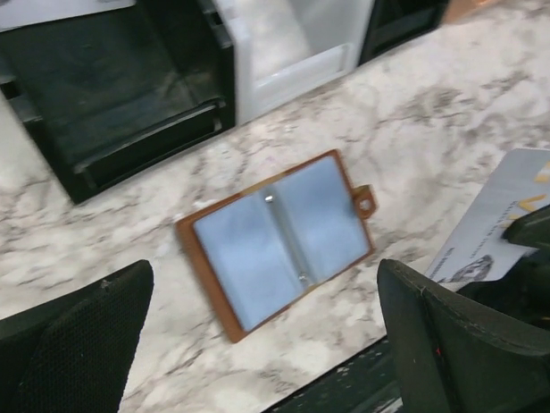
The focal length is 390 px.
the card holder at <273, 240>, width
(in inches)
Looks like 4.0 in.
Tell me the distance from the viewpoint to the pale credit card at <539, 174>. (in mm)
Estimated at 162 mm.
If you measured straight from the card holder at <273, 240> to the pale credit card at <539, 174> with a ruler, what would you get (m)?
I'd say 0.194 m.
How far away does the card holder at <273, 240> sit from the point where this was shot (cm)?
I'd say 31.4 cm.
